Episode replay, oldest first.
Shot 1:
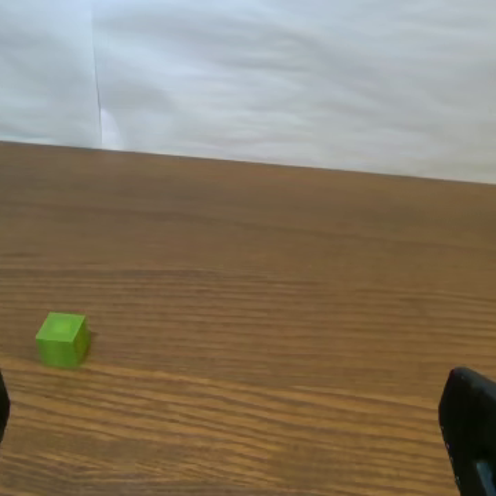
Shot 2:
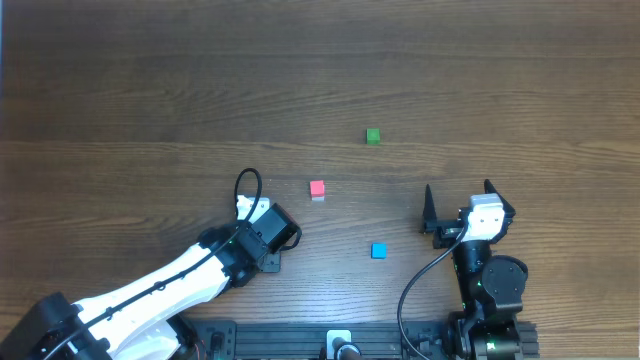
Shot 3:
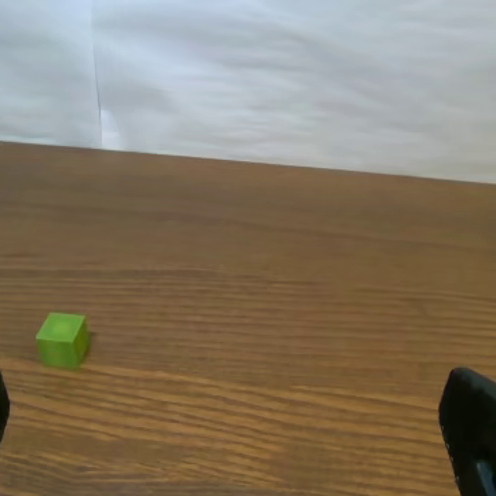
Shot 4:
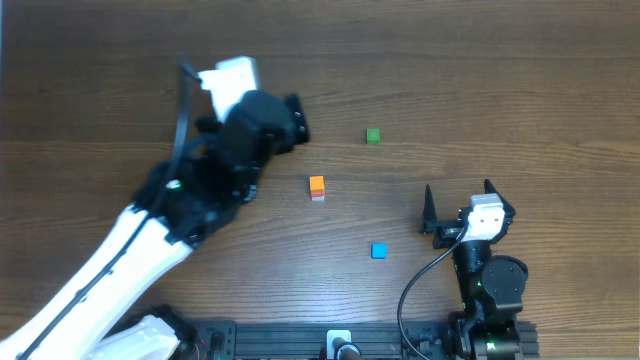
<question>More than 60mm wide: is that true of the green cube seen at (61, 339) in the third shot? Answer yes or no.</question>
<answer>No</answer>
